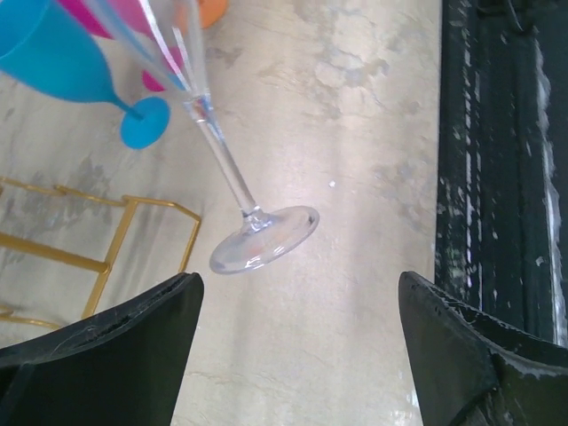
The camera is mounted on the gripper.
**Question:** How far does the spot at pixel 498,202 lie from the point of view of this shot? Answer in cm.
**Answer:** Roughly 30.1 centimeters.

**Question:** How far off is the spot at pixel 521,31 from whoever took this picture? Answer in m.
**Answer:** It's about 0.338 meters away.

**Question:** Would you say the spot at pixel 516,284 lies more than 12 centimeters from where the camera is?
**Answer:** Yep.

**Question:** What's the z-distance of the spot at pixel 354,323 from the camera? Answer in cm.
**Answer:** 31.8 centimeters or so.

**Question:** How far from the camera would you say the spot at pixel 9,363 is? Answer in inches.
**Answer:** The spot at pixel 9,363 sits about 2.6 inches away.

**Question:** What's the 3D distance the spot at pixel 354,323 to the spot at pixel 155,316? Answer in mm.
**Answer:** I get 238 millimeters.

